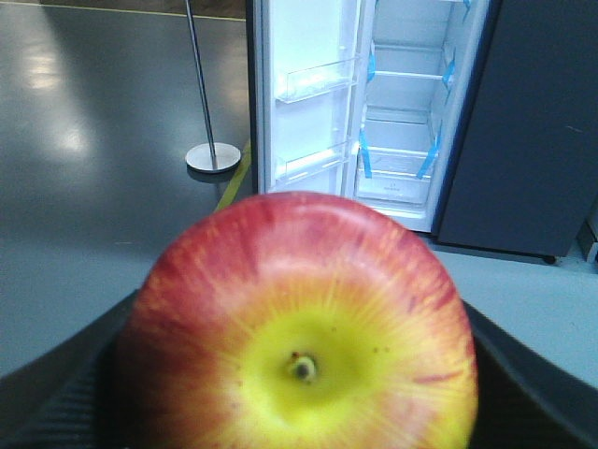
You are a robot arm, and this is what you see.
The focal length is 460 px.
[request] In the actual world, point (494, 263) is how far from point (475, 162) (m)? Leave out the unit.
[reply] 0.44
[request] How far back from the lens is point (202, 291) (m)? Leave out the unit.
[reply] 0.08
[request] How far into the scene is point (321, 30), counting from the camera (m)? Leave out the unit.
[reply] 1.31
